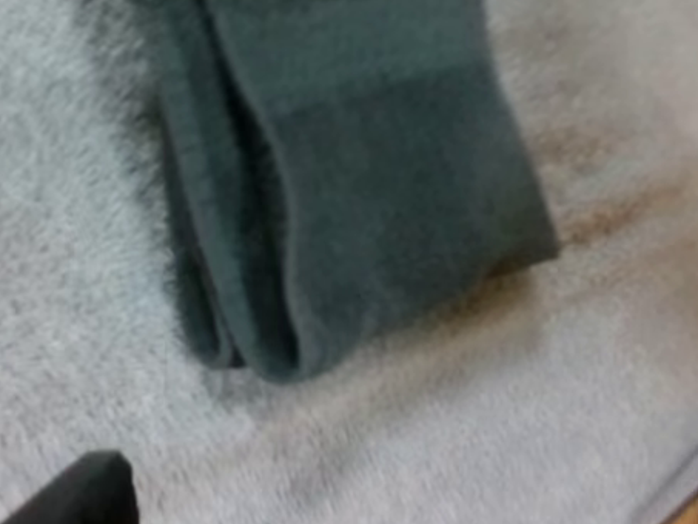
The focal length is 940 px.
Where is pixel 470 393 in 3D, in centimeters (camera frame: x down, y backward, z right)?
(4.7, -33.8, 4.4)

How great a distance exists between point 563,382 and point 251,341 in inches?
6.68

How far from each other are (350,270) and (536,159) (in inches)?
4.65

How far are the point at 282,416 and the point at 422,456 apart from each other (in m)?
0.067

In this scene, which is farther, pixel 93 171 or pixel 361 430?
pixel 361 430

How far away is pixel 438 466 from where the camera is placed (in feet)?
1.066

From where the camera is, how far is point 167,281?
0.246 m

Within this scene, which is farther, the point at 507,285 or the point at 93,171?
the point at 507,285

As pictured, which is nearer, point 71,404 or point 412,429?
point 71,404

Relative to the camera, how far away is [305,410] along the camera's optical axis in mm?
280

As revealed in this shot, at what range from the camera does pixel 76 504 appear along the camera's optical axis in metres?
0.084

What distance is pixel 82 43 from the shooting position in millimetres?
230

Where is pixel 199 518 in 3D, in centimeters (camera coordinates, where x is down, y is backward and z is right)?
(6.8, -25.3, -3.9)

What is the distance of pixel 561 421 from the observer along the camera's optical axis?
38.3cm

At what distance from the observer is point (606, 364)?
0.408m

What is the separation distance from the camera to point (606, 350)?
40.8cm

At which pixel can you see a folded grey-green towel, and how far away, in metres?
(345, 97), 0.288 metres

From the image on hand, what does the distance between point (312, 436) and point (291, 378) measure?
0.080 feet
